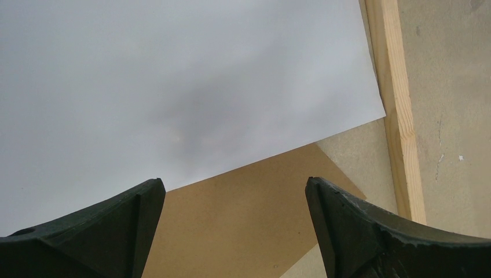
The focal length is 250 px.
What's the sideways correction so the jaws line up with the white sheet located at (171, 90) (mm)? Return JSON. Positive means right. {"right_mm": -59}
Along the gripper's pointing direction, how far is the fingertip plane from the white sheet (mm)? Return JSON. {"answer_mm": 95}
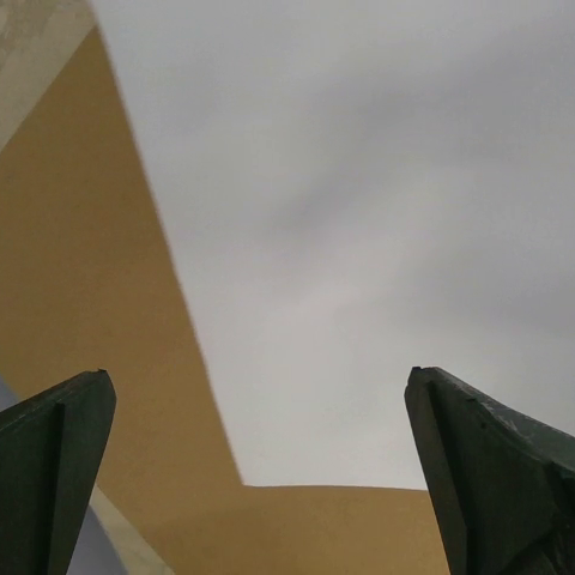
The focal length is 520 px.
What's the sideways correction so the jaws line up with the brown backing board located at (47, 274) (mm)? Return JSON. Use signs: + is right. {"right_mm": -139}
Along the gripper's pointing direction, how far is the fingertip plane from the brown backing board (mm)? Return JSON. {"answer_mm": 136}
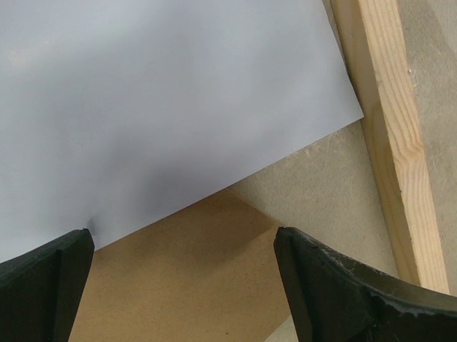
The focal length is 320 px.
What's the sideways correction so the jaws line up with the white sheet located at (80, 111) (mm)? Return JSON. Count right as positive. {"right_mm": -45}
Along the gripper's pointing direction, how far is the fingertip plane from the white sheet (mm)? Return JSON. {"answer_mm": 35}
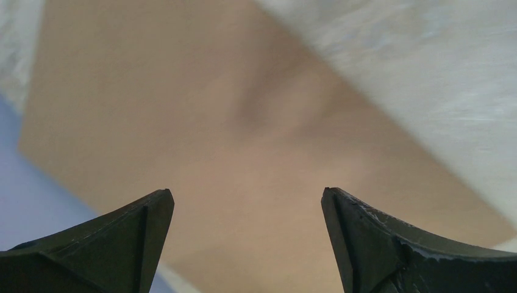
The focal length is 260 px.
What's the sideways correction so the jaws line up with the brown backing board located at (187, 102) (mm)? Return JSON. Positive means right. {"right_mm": -56}
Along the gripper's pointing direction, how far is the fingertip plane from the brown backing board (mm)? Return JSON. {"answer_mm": 98}
